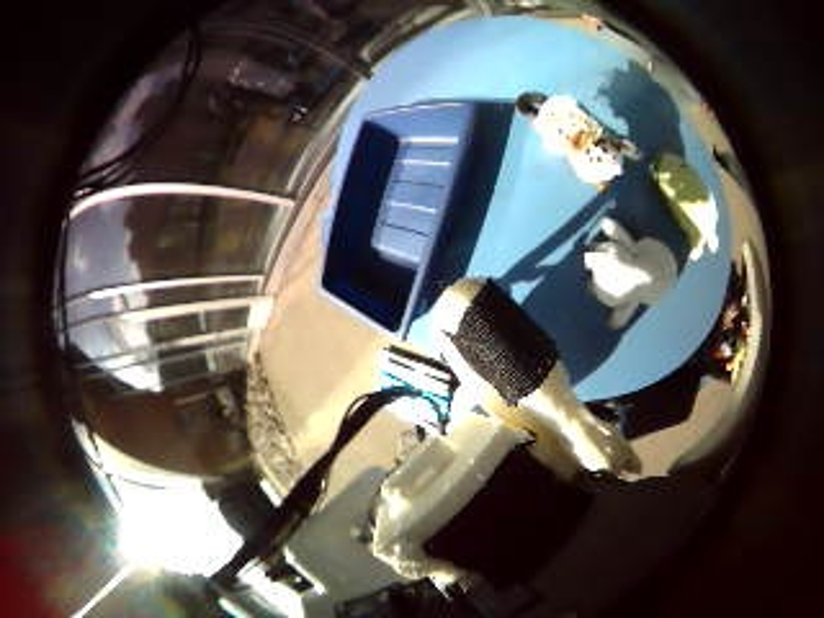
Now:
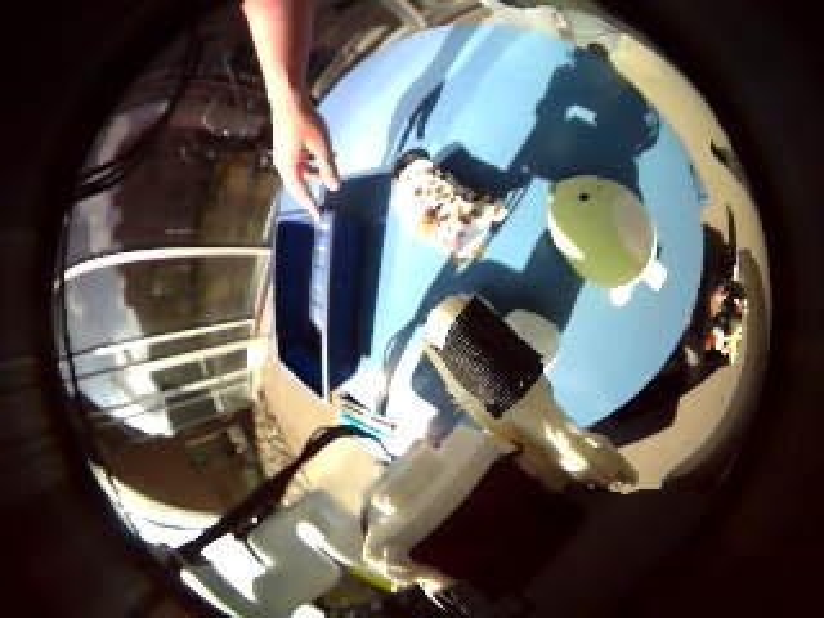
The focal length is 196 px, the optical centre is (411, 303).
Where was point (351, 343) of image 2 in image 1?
[438, 268]
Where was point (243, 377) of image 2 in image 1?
[240, 336]
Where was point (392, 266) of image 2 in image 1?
[511, 184]
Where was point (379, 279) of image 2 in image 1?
[492, 195]
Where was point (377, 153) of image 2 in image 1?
[492, 86]
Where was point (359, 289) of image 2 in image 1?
[463, 204]
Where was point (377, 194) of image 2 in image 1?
[494, 117]
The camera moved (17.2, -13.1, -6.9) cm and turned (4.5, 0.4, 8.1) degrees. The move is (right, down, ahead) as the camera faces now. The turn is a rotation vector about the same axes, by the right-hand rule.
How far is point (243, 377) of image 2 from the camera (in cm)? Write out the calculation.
In image 1: (240, 336)
Lens distortion: too large to triangulate
Estimated depth ≈ 266.0 cm
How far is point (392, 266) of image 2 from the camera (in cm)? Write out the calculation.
In image 1: (511, 184)
Lens distortion: too large to triangulate
Estimated depth ≈ 36.0 cm
